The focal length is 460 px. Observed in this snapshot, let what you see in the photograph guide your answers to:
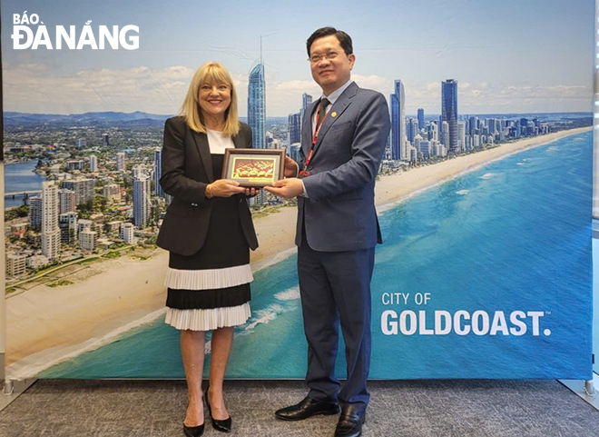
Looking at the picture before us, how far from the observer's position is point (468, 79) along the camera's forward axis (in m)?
2.54

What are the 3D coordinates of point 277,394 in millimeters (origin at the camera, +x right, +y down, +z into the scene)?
(-118, 934, 2436)

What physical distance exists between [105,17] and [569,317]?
2.99 metres

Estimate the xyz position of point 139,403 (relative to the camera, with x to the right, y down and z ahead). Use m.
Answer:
(-0.81, 0.94, 2.33)

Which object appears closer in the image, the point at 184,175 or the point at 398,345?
the point at 184,175

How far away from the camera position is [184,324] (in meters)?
1.99

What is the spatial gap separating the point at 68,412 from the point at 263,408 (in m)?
0.95

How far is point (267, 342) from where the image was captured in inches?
99.7

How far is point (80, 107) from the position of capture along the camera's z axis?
252 cm

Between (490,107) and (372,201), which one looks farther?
(490,107)

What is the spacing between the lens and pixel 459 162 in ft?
8.48

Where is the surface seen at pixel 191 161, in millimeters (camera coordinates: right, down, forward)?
(-472, -249, 1997)

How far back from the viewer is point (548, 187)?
98.6 inches

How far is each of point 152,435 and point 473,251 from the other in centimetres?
185

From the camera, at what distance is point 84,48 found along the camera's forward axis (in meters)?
2.49

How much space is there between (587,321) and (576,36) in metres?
1.54

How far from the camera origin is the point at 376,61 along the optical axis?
254 cm

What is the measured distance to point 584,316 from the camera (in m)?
2.49

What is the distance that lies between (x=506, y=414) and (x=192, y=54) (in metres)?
2.46

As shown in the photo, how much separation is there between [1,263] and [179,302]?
1.31m

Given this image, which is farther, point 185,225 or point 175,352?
point 175,352
